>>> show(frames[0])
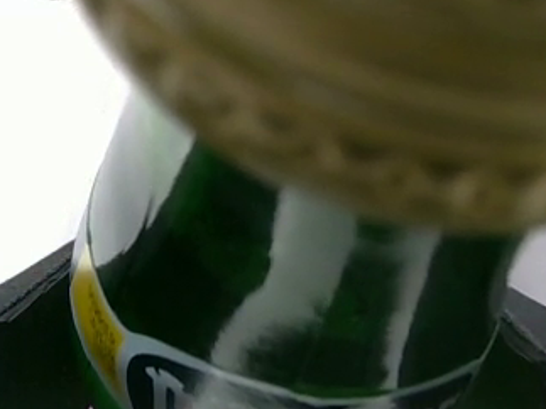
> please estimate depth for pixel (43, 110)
Around 26.6 cm
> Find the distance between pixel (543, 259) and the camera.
Around 20.4 cm
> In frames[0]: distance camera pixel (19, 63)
Around 27.2 cm
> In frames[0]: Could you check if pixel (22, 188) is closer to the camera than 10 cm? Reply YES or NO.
NO
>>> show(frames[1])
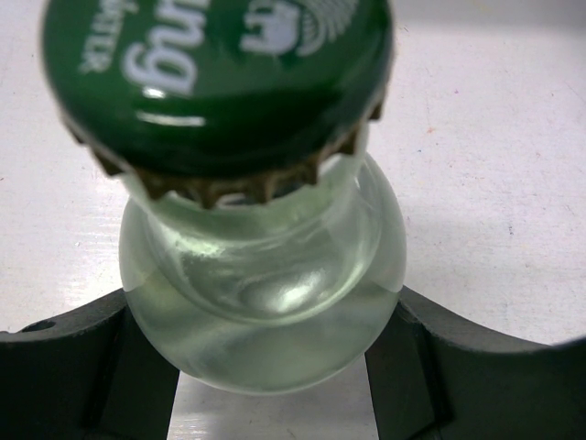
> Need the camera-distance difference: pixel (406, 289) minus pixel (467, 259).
Around -9.4 cm
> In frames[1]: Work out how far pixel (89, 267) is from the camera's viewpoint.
Around 18.1 cm
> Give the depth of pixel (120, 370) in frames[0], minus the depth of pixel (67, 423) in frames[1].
2.8 cm
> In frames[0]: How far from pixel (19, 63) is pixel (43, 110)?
Around 2.4 cm
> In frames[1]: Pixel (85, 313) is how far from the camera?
Around 8.6 cm
